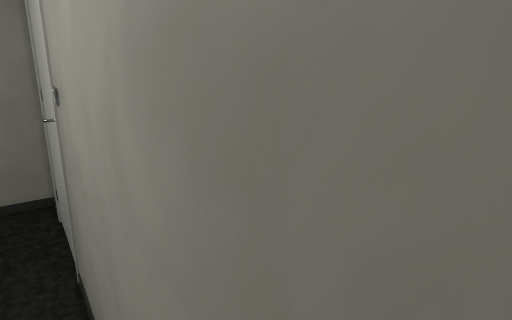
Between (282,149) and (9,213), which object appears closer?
(282,149)

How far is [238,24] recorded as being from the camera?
295 millimetres

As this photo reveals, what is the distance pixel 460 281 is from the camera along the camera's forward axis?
0.171 metres

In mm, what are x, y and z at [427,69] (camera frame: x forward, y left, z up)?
(168, -90, 48)

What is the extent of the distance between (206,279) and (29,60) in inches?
110.03

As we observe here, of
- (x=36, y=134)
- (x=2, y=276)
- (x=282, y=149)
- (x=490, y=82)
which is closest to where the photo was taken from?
(x=490, y=82)

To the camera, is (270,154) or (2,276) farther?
(2,276)

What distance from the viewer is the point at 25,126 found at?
8.476 ft

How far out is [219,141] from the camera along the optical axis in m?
0.355

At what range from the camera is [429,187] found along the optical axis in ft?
0.580

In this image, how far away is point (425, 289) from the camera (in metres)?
0.187

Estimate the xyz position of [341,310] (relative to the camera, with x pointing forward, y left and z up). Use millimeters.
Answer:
(244, -65, -115)

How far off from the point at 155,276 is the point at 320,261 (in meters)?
0.485

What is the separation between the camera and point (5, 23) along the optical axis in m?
2.319

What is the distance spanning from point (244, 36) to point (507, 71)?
0.206 m

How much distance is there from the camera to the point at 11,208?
2.693m

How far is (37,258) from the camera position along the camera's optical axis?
2201mm

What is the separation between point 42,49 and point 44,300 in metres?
1.445

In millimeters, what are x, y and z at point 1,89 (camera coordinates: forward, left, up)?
(2421, 1929, 534)

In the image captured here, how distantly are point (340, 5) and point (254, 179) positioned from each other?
0.168 meters

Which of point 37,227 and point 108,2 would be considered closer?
point 108,2

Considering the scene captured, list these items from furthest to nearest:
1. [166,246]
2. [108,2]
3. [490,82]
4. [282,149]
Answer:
[108,2]
[166,246]
[282,149]
[490,82]

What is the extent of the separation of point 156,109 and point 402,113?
398 millimetres
